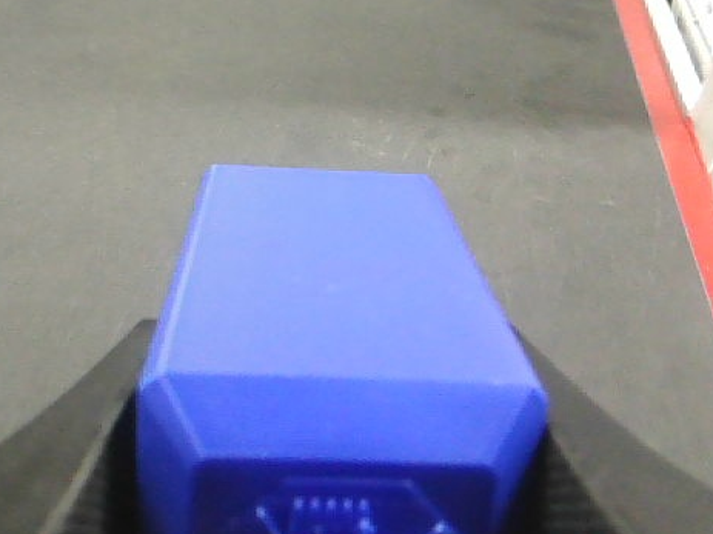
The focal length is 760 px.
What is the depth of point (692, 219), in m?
0.574
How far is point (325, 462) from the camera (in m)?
0.084
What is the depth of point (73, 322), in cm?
48.2
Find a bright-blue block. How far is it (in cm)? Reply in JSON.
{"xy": [339, 388], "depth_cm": 8.9}
